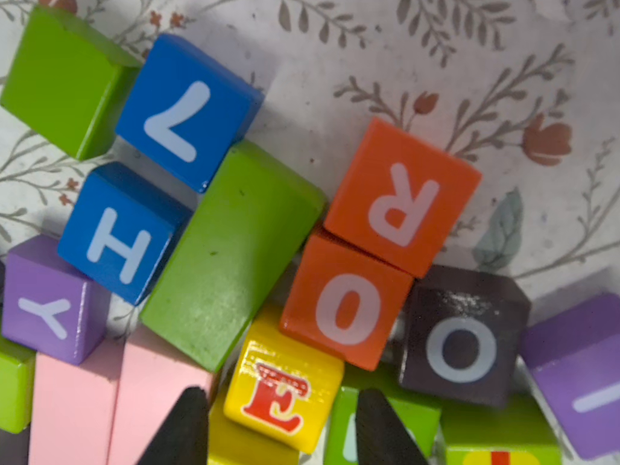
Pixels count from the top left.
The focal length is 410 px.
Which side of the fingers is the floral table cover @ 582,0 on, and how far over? Probably 73 mm right.
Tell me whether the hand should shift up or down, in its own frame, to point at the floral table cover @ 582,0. You'd move up.
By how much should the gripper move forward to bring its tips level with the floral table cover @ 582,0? 46 mm along the approach axis.
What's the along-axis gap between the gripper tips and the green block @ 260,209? About 33 mm.
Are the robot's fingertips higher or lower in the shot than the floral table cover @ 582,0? The robot's fingertips are lower in the shot.
